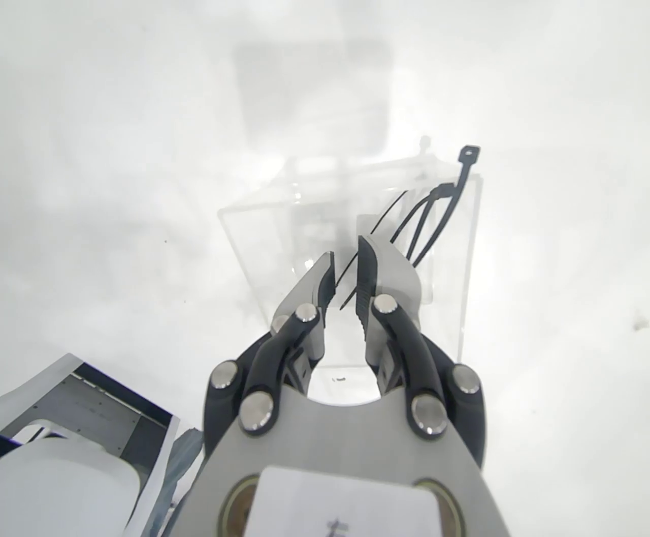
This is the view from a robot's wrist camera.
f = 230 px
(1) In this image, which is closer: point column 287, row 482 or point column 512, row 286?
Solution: point column 287, row 482
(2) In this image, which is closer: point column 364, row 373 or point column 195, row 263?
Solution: point column 195, row 263
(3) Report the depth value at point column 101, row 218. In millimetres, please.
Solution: 139 mm
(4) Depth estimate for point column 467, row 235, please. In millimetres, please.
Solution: 124 mm
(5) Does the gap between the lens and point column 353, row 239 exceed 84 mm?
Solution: yes
